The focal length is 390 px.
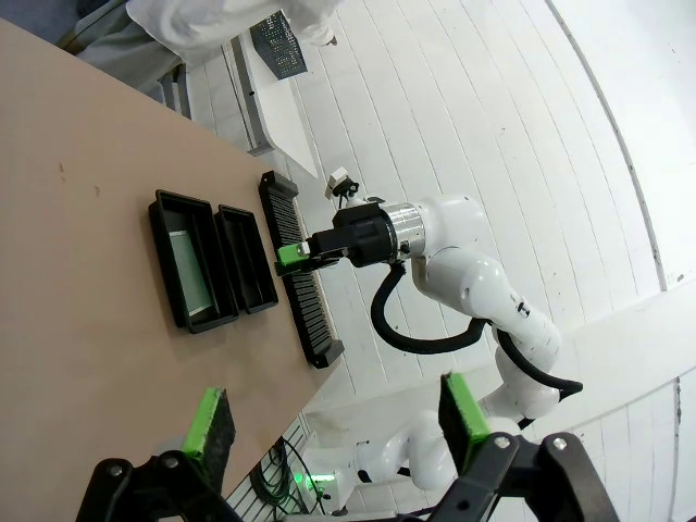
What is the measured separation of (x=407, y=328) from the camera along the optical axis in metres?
2.04

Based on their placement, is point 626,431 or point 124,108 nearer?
point 124,108

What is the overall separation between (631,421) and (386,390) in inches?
57.63

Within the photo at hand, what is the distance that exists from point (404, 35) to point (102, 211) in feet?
7.38

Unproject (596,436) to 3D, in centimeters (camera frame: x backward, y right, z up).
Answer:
(-175.7, 141.0, -95.9)

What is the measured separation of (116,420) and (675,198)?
8.468 ft

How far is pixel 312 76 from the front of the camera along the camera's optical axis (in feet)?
7.28

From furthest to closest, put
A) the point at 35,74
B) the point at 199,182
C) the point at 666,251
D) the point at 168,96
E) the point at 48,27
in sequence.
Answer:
the point at 168,96, the point at 666,251, the point at 48,27, the point at 199,182, the point at 35,74

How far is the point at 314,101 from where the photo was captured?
7.279 ft

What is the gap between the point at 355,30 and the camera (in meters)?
2.16

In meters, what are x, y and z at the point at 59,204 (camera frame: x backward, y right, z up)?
(-0.320, -0.290, 0.062)

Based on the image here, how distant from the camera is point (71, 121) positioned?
13.84 inches

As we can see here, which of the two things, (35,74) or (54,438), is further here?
(35,74)

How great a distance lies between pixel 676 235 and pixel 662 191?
0.26 metres

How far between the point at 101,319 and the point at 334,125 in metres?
2.05

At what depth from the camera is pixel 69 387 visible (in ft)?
0.91

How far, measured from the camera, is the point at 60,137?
0.33m

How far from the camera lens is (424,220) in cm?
57.8

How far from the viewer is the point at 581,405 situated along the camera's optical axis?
1.72m

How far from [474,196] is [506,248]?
325mm

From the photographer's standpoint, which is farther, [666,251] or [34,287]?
[666,251]

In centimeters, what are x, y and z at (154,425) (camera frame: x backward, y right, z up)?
(-36.8, -20.7, -17.2)

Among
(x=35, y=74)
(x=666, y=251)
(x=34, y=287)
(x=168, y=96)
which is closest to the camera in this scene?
(x=34, y=287)
